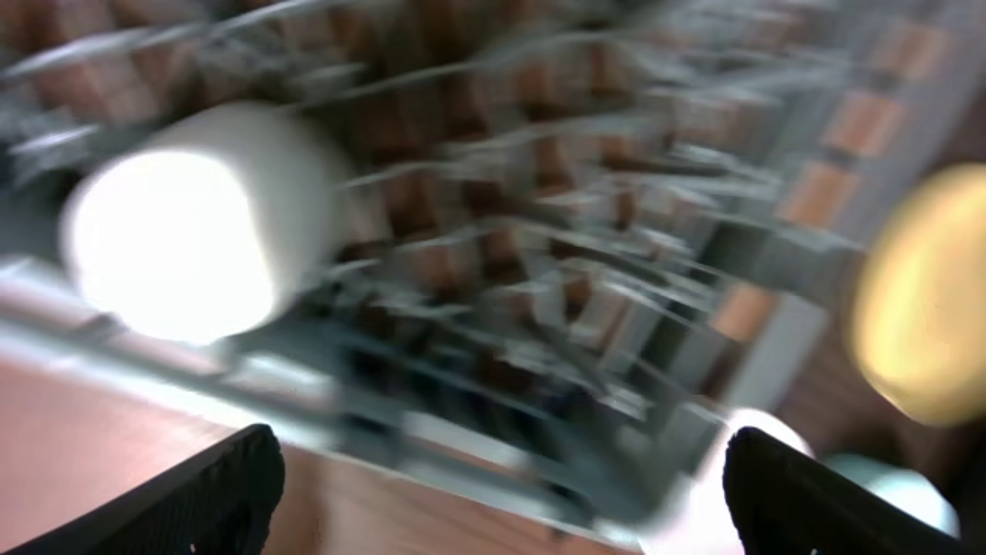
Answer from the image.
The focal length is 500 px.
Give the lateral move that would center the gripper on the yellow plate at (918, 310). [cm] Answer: right by 32.8 cm
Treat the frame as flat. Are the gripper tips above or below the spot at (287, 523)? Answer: above
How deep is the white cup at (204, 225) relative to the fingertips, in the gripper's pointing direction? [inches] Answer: 2.3 in
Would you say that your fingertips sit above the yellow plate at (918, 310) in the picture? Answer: no
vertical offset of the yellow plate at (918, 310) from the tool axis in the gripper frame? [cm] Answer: down by 12.0 cm
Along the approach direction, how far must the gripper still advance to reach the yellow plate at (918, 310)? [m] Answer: 0.265 m
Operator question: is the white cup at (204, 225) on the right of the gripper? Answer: no
